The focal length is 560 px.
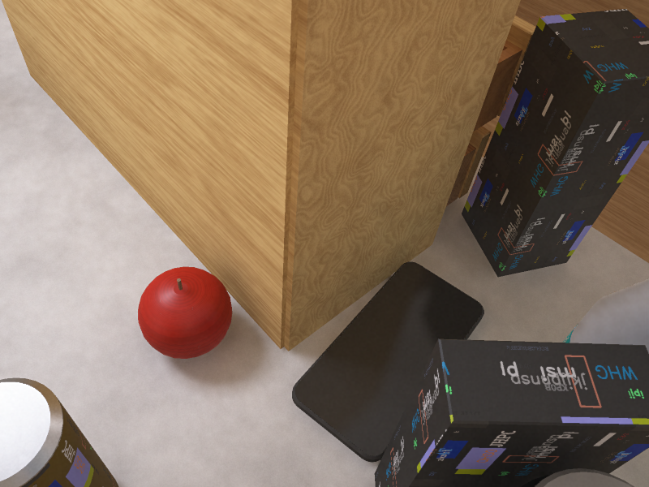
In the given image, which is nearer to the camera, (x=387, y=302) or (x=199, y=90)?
(x=199, y=90)

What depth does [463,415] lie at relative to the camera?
0.210 metres

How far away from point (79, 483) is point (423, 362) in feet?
0.793

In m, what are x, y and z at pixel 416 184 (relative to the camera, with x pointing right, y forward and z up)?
(0.064, 0.390, 0.041)

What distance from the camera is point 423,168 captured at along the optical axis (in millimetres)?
380

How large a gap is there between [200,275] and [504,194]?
0.245 m

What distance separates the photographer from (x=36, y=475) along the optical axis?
23.5cm

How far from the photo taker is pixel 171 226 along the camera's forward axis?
482 millimetres

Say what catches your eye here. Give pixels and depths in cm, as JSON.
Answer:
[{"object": "phone", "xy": [384, 358], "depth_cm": 41.6}, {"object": "box", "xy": [562, 139], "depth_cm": 37.2}]

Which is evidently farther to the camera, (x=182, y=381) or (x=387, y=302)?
(x=387, y=302)

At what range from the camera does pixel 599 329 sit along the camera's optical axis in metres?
0.284

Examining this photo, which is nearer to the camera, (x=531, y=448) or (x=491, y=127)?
(x=531, y=448)

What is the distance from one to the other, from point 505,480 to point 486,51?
237 millimetres

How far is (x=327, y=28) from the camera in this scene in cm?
22.7

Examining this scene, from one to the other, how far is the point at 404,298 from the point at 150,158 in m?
0.227

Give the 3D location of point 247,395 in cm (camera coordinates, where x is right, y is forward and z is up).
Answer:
(-5.5, 39.9, -10.8)

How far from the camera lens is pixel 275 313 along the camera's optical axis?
393mm

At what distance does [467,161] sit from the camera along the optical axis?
0.481 metres
